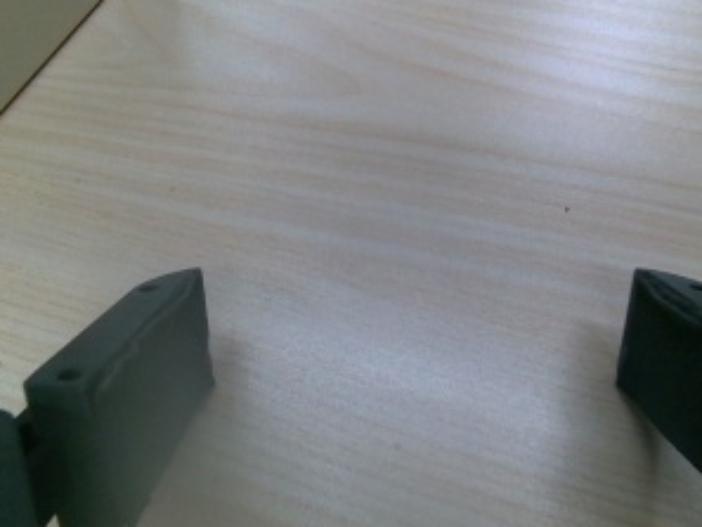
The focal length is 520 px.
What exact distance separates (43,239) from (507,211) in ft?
0.377

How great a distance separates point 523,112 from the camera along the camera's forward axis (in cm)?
14.4

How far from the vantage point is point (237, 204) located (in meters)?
0.131

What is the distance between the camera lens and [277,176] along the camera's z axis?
0.135 m

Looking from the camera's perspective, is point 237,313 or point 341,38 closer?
point 237,313

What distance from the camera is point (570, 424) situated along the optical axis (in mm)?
101

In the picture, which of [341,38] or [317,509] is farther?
[341,38]

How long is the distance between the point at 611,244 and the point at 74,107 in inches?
5.97

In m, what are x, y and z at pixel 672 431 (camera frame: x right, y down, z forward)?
(0.051, 0.027, 0.079)

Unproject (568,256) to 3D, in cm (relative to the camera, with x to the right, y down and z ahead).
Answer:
(5.2, -0.2, 12.0)

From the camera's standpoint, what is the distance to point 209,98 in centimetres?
15.0

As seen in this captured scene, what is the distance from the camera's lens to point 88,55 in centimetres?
16.2

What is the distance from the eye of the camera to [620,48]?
156 millimetres

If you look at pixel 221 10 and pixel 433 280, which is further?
pixel 221 10

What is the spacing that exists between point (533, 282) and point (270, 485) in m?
0.072

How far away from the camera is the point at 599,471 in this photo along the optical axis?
3.81 inches

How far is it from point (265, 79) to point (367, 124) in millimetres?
35

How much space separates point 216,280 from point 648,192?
0.110 metres

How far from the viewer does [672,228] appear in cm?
12.3

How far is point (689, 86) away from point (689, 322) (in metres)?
0.108

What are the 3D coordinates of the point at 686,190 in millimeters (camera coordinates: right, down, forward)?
(87, -19, 129)
